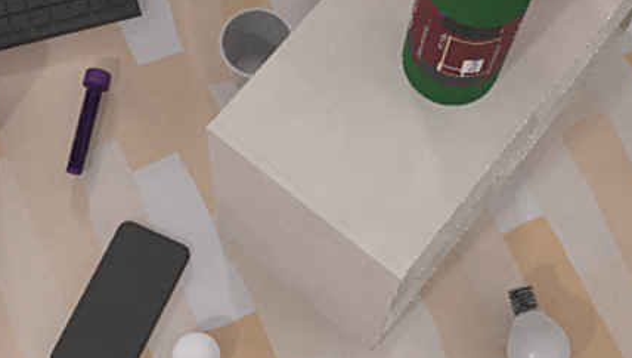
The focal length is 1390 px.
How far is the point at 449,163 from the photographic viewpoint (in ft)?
3.400

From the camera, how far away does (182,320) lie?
4.247 feet

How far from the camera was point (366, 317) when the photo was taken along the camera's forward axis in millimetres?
1185

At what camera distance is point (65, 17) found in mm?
1360

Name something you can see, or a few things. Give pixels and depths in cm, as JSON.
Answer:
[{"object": "phone", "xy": [120, 306], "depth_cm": 128.8}, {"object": "bulb", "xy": [535, 339], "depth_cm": 124.3}]

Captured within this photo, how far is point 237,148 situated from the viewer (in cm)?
103.3

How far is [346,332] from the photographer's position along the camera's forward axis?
129.5 centimetres

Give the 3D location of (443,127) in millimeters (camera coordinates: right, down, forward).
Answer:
(96, -38, 1044)

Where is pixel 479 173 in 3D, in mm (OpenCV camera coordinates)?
(121, -4, 1035)

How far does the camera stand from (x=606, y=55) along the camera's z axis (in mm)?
1387

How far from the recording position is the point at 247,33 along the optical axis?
4.391ft
